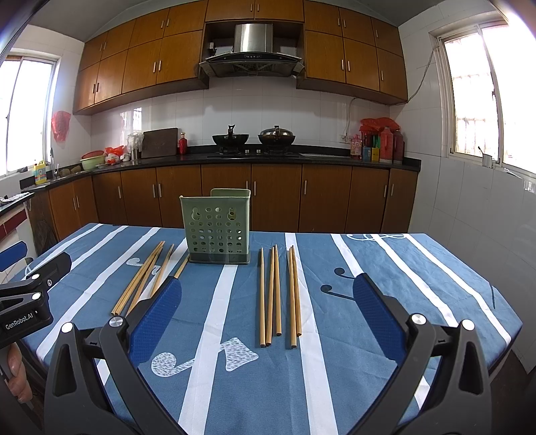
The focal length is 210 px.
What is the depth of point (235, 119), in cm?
188.4
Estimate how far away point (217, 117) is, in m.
1.864
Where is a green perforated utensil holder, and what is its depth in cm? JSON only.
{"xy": [218, 231], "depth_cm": 39.5}
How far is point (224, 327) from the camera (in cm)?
26.0
